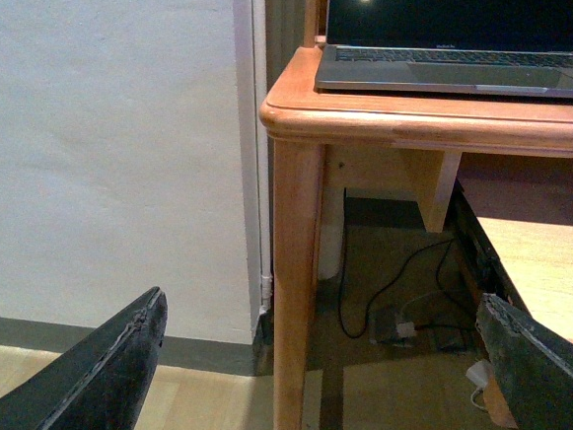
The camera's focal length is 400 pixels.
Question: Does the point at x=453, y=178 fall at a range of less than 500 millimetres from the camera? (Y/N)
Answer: Y

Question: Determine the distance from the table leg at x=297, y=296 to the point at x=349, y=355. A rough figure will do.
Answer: 697 millimetres

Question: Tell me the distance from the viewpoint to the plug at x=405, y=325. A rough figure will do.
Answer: 1084 millimetres

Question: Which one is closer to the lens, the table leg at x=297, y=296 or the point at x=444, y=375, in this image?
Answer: the table leg at x=297, y=296

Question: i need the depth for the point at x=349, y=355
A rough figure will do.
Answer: 1024 millimetres

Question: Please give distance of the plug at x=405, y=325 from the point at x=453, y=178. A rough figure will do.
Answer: 858 millimetres

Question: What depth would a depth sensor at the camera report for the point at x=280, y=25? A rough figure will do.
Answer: 707 millimetres

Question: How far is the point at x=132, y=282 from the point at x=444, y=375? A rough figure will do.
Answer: 780 millimetres

